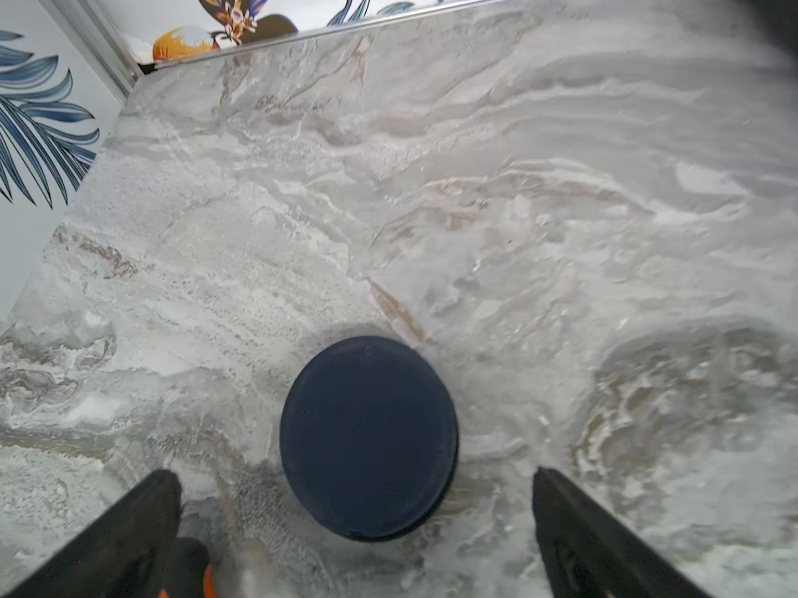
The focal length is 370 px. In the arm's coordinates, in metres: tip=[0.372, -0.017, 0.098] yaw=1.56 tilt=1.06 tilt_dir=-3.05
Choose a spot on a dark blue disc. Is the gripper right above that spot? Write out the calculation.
Dark blue disc: pixel (368, 437)
Spot straight below the gripper: (387, 510)
Error right in the image ≈ -0.006 m
Error up in the image ≈ 0.026 m
Image right, in the arm's axes = (cos(yaw), sin(yaw)) = (cos(1.56), sin(1.56)) = (0.011, 1.000)
Image up, in the arm's axes = (-sin(yaw), cos(yaw)) = (-1.000, 0.011)
Move = error right × image right + error up × image up = -0.006 × (0.011, 1.000) + 0.026 × (-1.000, 0.011) = (-0.026, -0.006) m
New position = tip + move = (0.372, -0.017) + (-0.026, -0.006) = (0.346, -0.023) m
Length of the move = √((-0.026)² + (-0.006)²) = 0.027 m
Lined up (within 0.02 m)? 0.027 ≥ 0.02, so no
